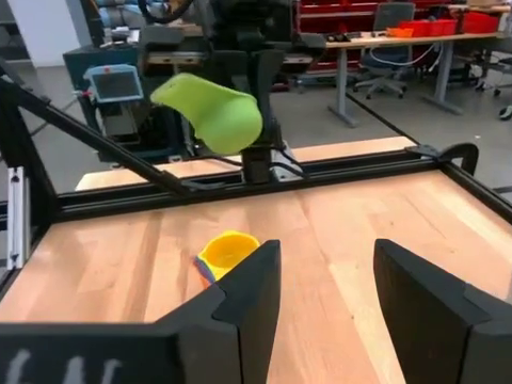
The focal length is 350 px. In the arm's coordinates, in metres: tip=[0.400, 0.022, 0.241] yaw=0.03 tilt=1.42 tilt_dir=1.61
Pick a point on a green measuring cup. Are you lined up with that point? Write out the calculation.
Green measuring cup: at (211, 107)
Going straight down, the gripper lands: below the picture
Error right in the picture: about -0.076 m
Error up in the picture: about 0.191 m
Picture right, in the arm's axes = (cos(yaw), sin(yaw)) = (cos(0.03), sin(0.03)) = (1.000, 0.030)
Picture up, in the arm's axes = (-sin(yaw), cos(yaw)) = (-0.030, 1.000)
Move = error right * picture right + error up * picture up = -0.076 * (1.000, 0.030) + 0.191 * (-0.030, 1.000) = (-0.082, 0.189) m
Goal = tip + move = (0.400, 0.022) + (-0.082, 0.189) = (0.318, 0.211) m
Length of the move = sqrt((-0.082)^2 + 0.189^2) = 0.206 m
Lined up (within 0.02 m)? 0.206 >= 0.02, so no
